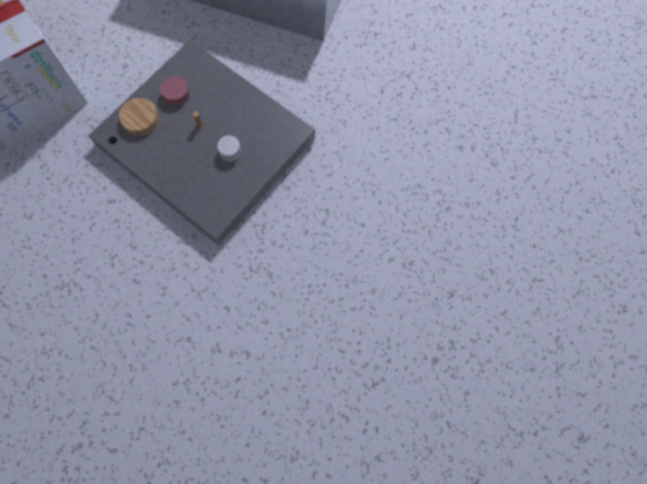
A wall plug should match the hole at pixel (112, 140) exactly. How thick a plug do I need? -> 0.7 centimetres
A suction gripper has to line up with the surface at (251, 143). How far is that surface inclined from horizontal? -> 0°
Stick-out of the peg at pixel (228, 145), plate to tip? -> 1.0 centimetres
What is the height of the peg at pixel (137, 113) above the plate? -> 0.8 centimetres
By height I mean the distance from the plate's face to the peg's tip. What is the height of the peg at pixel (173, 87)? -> 0.9 centimetres
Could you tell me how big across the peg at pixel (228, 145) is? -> 1.5 centimetres
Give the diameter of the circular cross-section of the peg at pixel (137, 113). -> 2.6 centimetres
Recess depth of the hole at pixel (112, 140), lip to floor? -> 1.0 centimetres
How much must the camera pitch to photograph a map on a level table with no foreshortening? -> 17°
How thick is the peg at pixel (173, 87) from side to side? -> 1.9 centimetres
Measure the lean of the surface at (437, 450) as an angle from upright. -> 90°
